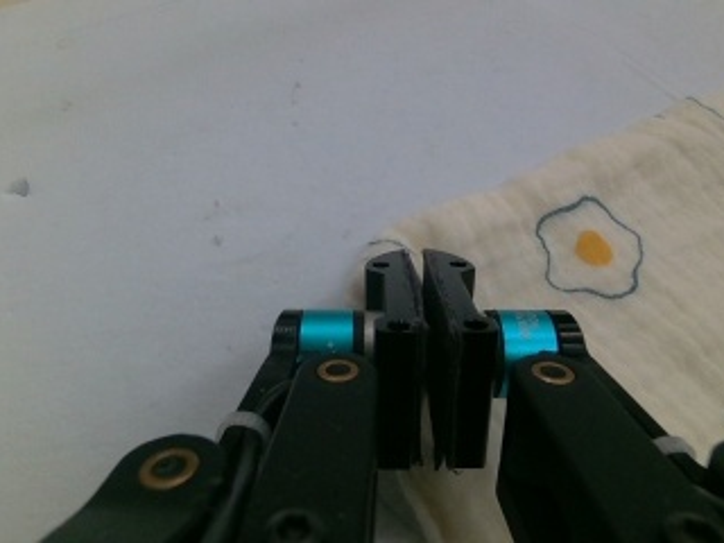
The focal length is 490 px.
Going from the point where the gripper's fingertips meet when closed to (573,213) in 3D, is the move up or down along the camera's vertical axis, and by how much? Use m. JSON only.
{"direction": "up", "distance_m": 0.023}

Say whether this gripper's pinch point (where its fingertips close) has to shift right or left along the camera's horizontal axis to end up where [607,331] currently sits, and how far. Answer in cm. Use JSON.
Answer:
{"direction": "right", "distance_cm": 4.7}

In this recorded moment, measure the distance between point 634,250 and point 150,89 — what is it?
0.499ft

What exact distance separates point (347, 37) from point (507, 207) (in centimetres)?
8.9

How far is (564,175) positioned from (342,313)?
90mm

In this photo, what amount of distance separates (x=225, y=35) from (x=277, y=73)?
0.096ft

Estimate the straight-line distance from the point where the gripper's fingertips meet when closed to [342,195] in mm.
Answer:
39

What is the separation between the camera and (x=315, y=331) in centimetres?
8.3

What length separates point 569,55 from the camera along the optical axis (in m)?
0.170

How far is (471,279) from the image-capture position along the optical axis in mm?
93

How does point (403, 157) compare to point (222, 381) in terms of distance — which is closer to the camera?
point (222, 381)

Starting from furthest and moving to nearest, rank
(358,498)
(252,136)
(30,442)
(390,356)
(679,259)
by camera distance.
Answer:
(252,136)
(679,259)
(30,442)
(390,356)
(358,498)

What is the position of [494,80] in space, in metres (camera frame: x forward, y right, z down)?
(0.162, 0.044, -0.064)

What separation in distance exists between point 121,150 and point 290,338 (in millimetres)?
96

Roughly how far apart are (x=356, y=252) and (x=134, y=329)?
0.056 metres

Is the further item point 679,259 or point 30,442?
point 679,259

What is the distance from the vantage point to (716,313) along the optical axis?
118 mm

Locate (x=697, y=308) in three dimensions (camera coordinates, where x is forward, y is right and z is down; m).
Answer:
(0.119, 0.082, 0.009)

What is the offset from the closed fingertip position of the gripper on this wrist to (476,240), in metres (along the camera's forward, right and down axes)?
(0.009, 0.018, -0.015)

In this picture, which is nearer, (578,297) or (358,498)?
(358,498)

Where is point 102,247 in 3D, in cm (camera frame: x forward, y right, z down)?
(12.5, -6.6, -0.6)

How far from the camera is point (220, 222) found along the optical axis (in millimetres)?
130

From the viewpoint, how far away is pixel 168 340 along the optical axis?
11.2cm

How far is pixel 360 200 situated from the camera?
13.5 centimetres

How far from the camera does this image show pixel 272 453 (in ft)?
0.180

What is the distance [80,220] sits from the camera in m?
0.130

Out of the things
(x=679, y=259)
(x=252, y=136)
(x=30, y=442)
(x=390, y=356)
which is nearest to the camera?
(x=390, y=356)
